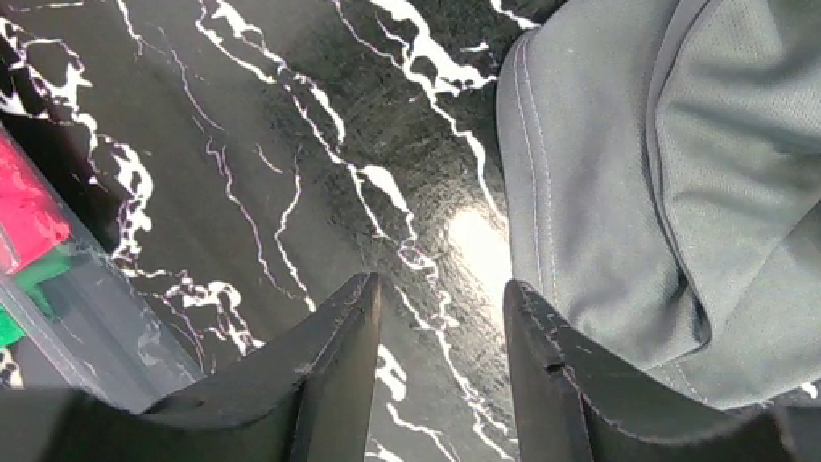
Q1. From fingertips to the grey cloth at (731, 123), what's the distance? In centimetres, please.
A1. roughly 13.5 centimetres

